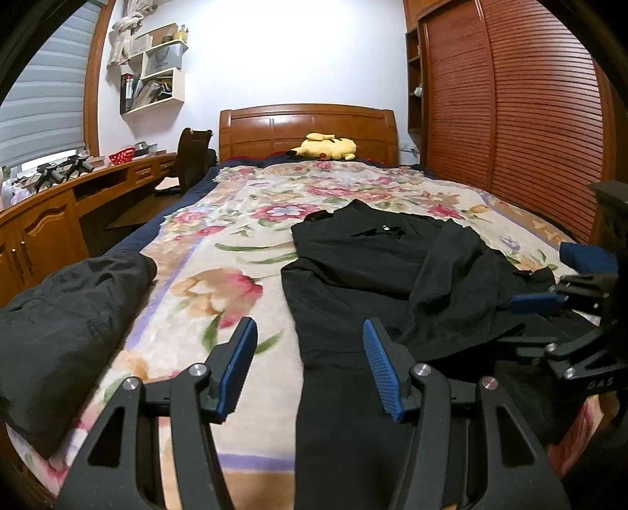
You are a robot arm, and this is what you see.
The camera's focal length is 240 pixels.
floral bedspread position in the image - (x=220, y=255)
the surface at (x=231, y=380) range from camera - 7cm.
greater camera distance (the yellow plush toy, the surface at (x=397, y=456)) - The yellow plush toy.
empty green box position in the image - No empty green box in this image.
